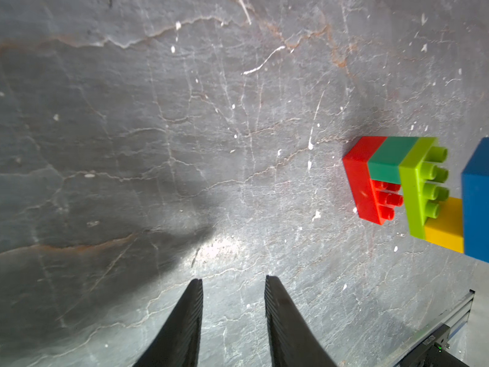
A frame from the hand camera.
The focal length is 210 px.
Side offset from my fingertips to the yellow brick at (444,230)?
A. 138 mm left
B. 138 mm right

B

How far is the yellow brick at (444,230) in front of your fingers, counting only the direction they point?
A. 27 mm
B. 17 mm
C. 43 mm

C

